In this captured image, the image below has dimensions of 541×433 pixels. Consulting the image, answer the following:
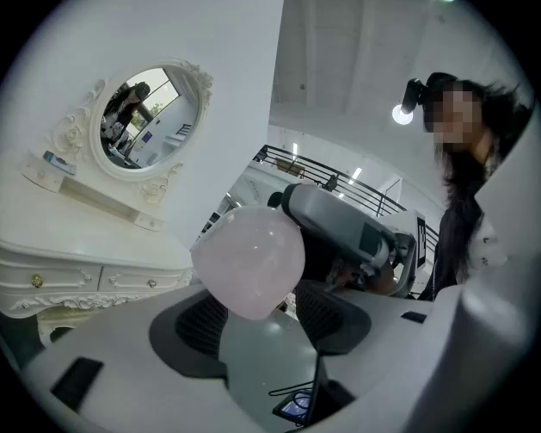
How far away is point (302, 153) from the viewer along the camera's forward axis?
513.6 centimetres

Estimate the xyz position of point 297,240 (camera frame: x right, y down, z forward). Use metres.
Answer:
(0.018, 0.016, 0.085)

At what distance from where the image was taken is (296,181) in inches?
122.41

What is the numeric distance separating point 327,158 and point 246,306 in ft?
18.93

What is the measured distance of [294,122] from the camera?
13.631ft

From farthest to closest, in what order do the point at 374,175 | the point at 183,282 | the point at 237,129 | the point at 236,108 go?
the point at 374,175, the point at 237,129, the point at 236,108, the point at 183,282

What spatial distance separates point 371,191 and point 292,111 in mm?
3898

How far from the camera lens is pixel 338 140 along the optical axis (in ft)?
12.81

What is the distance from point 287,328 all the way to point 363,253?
8.376ft

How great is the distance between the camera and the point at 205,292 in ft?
0.23

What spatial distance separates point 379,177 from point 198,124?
5.86 metres

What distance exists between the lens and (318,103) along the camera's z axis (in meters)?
3.57

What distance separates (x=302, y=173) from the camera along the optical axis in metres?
3.47

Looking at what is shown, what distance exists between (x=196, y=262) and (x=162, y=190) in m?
0.82

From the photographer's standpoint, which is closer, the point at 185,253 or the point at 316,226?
the point at 316,226

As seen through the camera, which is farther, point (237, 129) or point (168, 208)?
point (237, 129)

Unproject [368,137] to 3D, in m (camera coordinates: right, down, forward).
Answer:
(3.331, -2.687, 3.391)

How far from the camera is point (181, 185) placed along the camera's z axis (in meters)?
0.72

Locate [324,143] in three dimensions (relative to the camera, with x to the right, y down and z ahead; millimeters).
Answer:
(2050, -2765, 4325)

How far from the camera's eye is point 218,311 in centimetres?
7.7

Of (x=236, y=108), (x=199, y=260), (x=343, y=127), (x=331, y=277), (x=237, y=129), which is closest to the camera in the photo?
(x=199, y=260)

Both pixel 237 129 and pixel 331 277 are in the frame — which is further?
pixel 237 129

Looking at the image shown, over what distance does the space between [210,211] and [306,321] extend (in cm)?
121.8
